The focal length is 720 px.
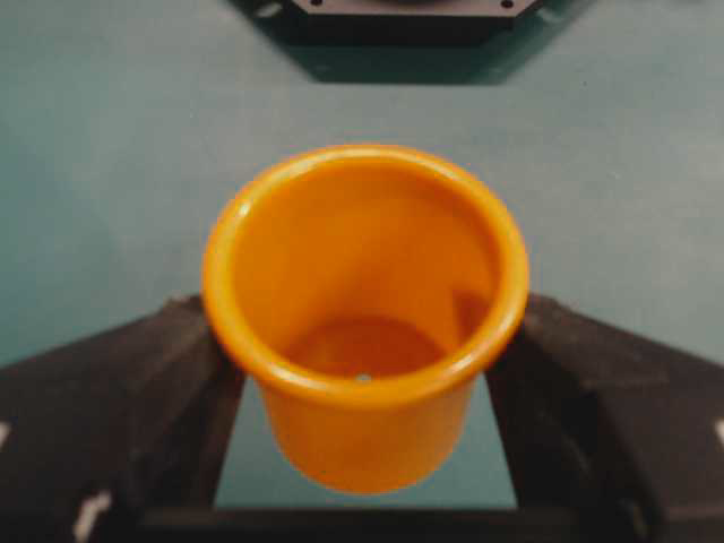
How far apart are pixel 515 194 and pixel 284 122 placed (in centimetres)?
9.0

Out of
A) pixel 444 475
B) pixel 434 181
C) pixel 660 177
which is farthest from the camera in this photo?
pixel 660 177

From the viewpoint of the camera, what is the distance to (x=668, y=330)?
226 millimetres

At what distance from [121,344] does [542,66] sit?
0.24 meters

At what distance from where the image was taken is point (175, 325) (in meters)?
0.11

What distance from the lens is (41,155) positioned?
266mm

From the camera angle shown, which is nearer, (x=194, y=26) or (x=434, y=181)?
(x=434, y=181)

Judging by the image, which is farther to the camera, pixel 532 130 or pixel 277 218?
pixel 532 130

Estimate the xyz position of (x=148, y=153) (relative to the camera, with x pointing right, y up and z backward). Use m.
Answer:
(-0.074, 0.042, -0.266)

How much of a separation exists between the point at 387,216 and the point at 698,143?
173 millimetres

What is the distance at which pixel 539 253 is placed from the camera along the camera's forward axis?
0.24 m

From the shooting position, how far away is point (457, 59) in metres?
0.29

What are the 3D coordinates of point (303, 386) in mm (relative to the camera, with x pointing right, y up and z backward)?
(-7, -18, -109)

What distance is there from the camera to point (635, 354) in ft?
0.31

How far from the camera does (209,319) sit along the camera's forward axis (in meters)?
0.12

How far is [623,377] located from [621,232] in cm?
17.2

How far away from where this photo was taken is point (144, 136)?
0.889ft

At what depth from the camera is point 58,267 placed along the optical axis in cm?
24.1

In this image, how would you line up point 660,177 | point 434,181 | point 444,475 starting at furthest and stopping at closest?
point 660,177 > point 444,475 > point 434,181

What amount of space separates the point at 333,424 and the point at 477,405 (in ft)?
0.36

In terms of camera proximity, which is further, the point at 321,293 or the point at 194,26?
the point at 194,26

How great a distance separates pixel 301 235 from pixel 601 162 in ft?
0.51

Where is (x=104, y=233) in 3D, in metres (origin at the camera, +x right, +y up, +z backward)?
(-0.084, 0.011, -0.248)
